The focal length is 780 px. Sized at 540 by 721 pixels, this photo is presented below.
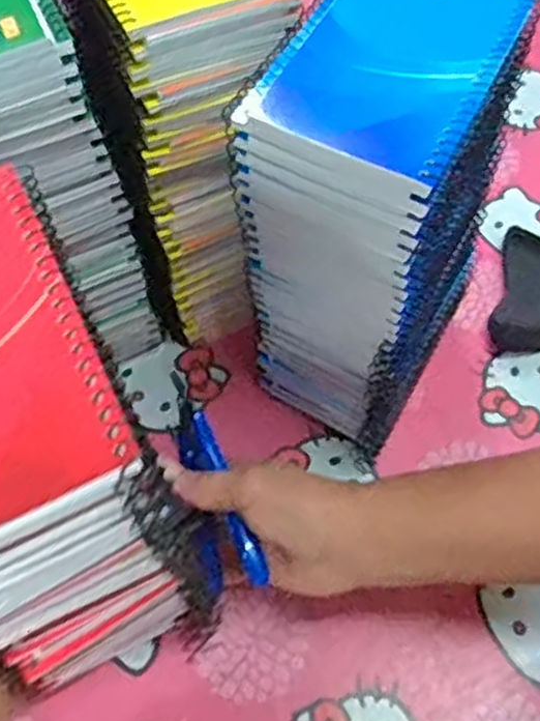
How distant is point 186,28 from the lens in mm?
360

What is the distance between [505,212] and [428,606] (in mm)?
315

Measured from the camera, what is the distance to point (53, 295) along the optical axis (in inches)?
10.75

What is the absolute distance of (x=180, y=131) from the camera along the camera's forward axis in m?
0.394

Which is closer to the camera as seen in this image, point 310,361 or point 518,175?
point 310,361

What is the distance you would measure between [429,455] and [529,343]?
0.114m

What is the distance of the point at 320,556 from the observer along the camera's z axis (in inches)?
16.00

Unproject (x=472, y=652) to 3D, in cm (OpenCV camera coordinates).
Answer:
(12.2, 16.9, 48.9)

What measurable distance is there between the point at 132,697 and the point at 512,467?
0.258 meters

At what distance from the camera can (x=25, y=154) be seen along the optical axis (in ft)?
1.247

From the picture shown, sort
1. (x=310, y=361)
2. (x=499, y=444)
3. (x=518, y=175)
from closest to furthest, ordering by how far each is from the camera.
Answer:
(x=310, y=361) < (x=499, y=444) < (x=518, y=175)

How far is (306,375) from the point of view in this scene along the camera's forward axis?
50.2cm

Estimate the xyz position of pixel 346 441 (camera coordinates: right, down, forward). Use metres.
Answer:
(0.053, 0.052, 0.541)

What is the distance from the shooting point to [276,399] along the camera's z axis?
0.554 meters

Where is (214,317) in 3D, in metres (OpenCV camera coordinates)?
(-0.038, -0.033, 0.556)

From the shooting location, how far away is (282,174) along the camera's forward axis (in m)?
0.325

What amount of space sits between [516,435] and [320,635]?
0.184 metres

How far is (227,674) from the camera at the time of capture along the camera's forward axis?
19.17 inches

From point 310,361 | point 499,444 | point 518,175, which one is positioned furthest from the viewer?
point 518,175

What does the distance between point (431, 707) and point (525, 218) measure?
36.5cm

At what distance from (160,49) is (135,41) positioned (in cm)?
2.1

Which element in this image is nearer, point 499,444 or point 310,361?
point 310,361
